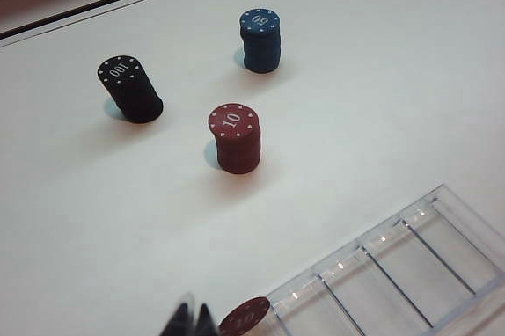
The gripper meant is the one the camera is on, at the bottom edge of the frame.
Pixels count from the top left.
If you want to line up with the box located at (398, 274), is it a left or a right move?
Right.

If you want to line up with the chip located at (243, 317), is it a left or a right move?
Right.

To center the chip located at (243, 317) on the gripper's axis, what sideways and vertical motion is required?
Right: 1.6 cm and down: 12.9 cm.

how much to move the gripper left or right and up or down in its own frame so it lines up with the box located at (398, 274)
Right: 13.0 cm and down: 13.5 cm.

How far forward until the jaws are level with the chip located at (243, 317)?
10.8 cm.

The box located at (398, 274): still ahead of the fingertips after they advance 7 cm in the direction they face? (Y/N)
Y.

